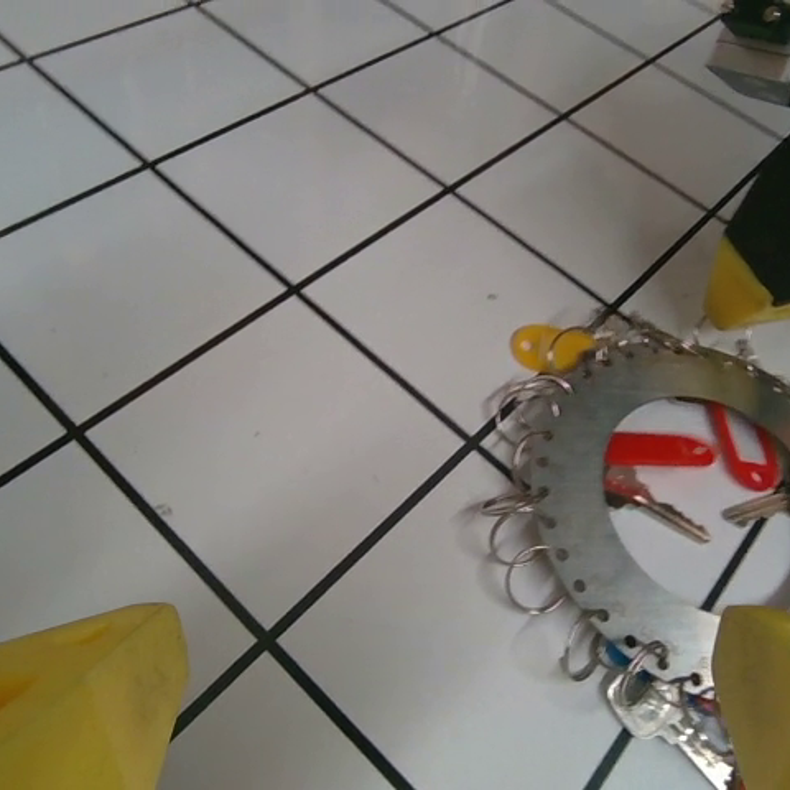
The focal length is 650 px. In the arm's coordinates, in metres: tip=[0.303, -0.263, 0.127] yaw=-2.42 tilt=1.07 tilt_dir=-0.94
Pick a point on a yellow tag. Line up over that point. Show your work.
Yellow tag: pixel (548, 346)
Going straight down, the gripper lands at: (384, 739)
Offset right in the image ~ 0.062 m
Offset up in the image ~ 0.151 m
Image right, in the arm's axes = (cos(yaw), sin(yaw)) = (cos(-2.42), sin(-2.42)) = (-0.751, -0.661)
Image up, in the arm's axes = (-sin(yaw), cos(yaw)) = (0.661, -0.751)
Move = offset right * image right + offset up * image up = 0.062 * (-0.751, -0.661) + 0.151 * (0.661, -0.751) = (0.053, -0.154) m
Goal = tip + move = (0.303, -0.263) + (0.053, -0.154) = (0.356, -0.417) m
Distance to move = sqrt(0.053**2 + (-0.154)**2) = 0.163 m
Lined up before the move (within 0.02 m)? 0.163 >= 0.02, so no
